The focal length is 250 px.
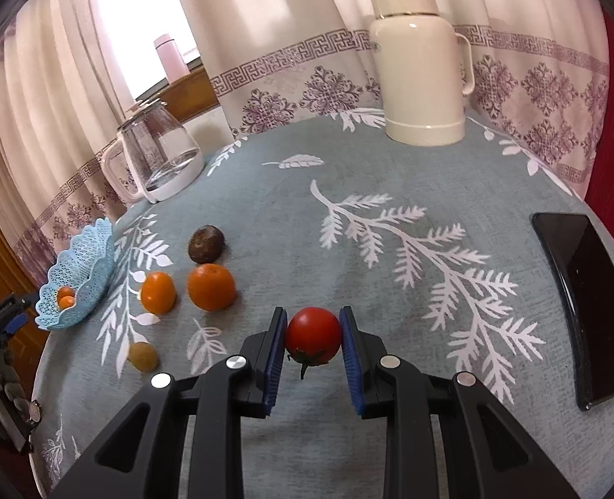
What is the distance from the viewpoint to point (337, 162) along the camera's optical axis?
1.005 feet

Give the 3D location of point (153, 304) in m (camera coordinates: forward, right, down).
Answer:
(0.199, -0.142, 0.051)

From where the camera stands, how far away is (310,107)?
517 millimetres

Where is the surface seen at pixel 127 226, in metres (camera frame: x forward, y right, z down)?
(0.409, -0.358, -0.045)

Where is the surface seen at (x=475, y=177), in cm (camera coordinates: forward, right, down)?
(21.6, 17.7, -7.7)

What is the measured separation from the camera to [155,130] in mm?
388

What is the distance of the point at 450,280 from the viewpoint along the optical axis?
150mm

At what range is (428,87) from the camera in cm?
24.0

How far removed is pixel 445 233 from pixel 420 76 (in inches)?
8.20

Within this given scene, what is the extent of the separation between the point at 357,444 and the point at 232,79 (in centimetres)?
61.8

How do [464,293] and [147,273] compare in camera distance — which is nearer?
[464,293]

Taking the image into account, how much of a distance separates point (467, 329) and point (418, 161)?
210 mm

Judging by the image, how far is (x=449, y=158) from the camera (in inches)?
9.99

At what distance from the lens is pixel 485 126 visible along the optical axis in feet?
0.951

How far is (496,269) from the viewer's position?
142 millimetres

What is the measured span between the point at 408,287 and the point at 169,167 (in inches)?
20.18

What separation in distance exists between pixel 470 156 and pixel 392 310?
0.752ft

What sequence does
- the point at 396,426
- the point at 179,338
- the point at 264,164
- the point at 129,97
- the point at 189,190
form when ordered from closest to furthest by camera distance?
1. the point at 396,426
2. the point at 179,338
3. the point at 264,164
4. the point at 189,190
5. the point at 129,97

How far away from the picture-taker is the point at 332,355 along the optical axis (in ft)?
0.348

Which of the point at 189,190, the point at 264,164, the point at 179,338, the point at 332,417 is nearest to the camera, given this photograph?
the point at 332,417

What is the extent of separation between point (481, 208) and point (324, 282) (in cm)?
15.5

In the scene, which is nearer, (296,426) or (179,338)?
(296,426)

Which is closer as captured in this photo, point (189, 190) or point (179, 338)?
point (179, 338)
